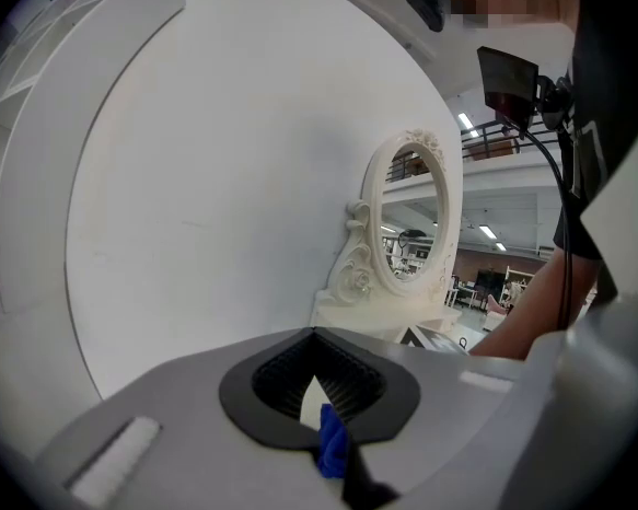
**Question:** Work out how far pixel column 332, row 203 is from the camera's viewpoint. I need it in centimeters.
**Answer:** I'd say 47.9 cm.

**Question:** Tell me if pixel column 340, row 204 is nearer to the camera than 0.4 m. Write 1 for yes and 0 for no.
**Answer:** 0

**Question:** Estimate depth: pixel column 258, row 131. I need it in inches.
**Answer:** Roughly 14.3 in from the viewpoint.

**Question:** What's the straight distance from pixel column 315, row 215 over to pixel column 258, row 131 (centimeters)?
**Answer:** 28.1 cm

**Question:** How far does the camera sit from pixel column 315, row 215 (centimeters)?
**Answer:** About 46.6 cm from the camera.

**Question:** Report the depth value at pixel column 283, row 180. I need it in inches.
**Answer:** I'd say 16.3 in.

